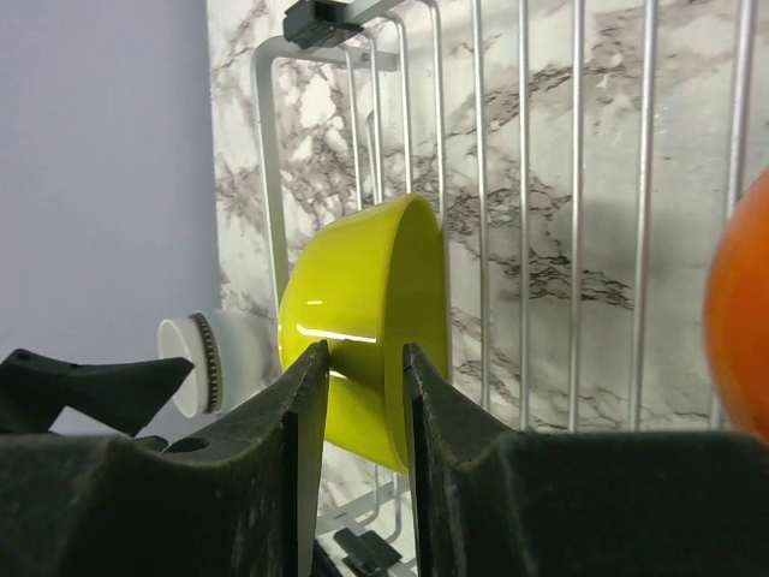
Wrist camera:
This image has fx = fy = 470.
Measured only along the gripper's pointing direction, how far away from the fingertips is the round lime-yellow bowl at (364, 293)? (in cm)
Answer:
Ignoring sideways offset, the round lime-yellow bowl at (364, 293) is ahead of the fingertips along the tool axis by 1.5 cm.
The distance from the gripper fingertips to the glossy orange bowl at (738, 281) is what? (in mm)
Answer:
Measured at the fingertips, my distance to the glossy orange bowl at (738, 281) is 98 mm.
